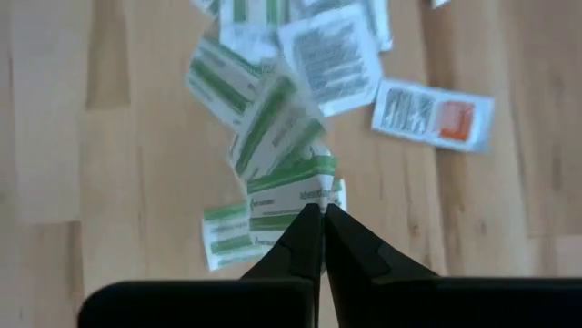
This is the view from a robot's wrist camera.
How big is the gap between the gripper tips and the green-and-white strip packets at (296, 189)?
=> 1.9 cm
